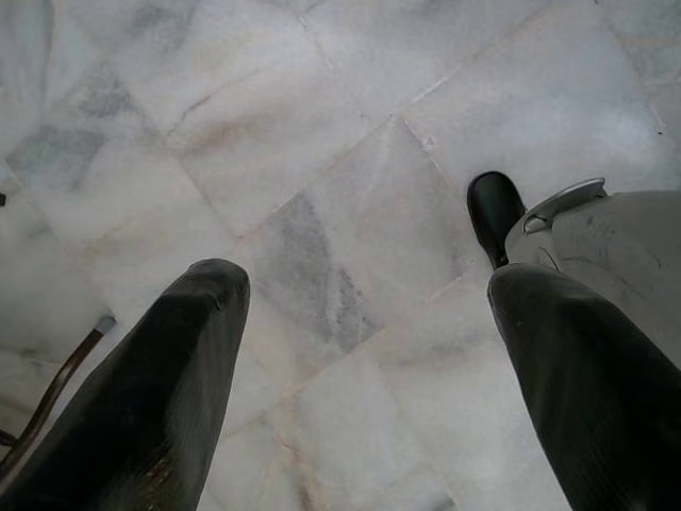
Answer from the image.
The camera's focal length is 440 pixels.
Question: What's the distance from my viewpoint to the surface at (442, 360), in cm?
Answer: 64.9 cm or so.

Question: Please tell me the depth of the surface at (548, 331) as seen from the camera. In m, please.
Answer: About 0.076 m.

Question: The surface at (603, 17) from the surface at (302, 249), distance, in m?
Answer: Roughly 0.493 m in a straight line.

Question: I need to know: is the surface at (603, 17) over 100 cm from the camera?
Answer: No

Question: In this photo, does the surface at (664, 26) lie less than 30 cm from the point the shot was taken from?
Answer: No

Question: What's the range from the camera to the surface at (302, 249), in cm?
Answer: Approximately 65.4 cm.

